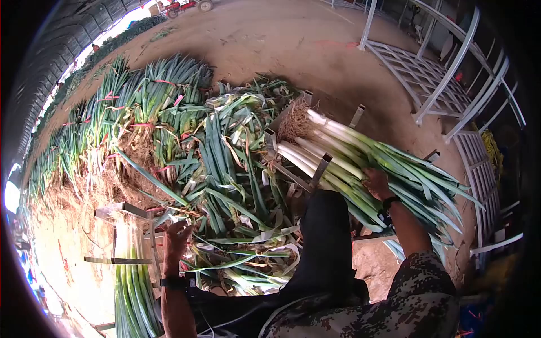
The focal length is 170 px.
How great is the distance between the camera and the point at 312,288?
0.375 meters

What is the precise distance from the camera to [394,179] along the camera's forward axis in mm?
567

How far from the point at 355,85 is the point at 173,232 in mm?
1688

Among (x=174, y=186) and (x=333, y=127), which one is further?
(x=174, y=186)

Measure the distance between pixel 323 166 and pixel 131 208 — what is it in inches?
34.49

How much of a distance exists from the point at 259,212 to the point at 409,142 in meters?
1.246

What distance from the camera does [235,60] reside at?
1.475 metres

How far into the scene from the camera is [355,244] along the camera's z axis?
740mm

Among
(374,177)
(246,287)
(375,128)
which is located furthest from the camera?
(375,128)

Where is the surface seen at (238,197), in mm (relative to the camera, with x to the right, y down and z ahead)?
(-148, 145, 838)

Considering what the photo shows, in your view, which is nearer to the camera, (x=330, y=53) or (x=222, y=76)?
(x=222, y=76)

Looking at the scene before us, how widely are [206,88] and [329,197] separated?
1264 millimetres

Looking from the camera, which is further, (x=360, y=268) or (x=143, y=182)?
(x=143, y=182)

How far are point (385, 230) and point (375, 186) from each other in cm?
21.0

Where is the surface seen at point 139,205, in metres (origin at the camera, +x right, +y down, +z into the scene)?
(-0.843, 0.249, 0.888)

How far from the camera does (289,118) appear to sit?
2.323ft

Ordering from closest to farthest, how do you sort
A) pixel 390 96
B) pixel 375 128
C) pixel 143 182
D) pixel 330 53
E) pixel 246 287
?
1. pixel 246 287
2. pixel 143 182
3. pixel 375 128
4. pixel 390 96
5. pixel 330 53

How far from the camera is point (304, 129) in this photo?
2.427ft

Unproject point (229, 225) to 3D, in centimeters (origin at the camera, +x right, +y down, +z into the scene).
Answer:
(-19.2, 28.9, 81.7)

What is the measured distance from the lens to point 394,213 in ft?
1.214

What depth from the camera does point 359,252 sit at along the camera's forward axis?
728mm

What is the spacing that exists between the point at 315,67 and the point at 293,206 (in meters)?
1.298

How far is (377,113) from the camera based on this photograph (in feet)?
3.701
